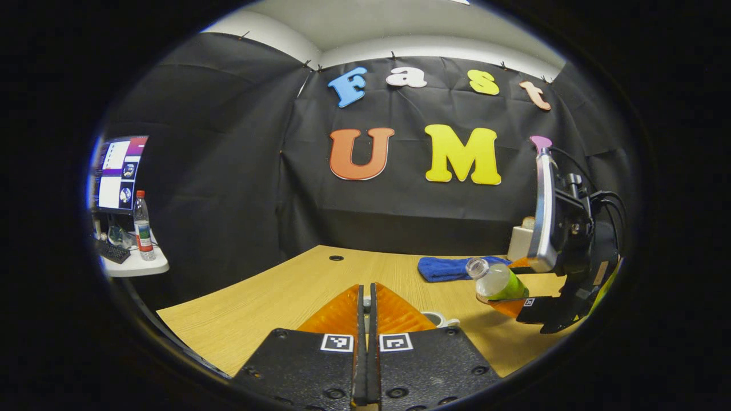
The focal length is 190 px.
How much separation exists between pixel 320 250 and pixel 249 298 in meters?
0.445

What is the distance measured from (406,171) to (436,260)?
41.8 cm

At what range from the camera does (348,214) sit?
0.783 m

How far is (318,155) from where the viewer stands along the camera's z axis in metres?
0.844

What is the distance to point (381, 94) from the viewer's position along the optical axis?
2.590 ft

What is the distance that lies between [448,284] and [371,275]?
8.62 inches

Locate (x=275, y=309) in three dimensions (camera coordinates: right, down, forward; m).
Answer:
(-0.168, 0.216, 0.263)

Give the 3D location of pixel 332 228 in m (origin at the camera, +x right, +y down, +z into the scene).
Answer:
(-0.147, 0.103, 0.806)

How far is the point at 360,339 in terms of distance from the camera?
6.8 centimetres

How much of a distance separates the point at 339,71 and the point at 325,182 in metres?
0.905

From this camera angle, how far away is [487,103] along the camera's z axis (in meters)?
0.611

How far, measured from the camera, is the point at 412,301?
1.114 feet

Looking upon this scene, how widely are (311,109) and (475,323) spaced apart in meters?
1.219

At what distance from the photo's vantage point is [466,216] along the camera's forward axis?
0.644 meters

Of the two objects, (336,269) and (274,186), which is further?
(274,186)

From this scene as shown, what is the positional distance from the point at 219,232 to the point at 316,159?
1.973 feet

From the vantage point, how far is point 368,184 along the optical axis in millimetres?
776

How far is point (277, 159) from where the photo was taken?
84.3 centimetres

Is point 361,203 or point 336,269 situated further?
point 361,203

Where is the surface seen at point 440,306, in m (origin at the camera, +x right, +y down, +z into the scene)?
(0.159, 0.234, 0.306)

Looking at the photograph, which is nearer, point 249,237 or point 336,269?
point 336,269
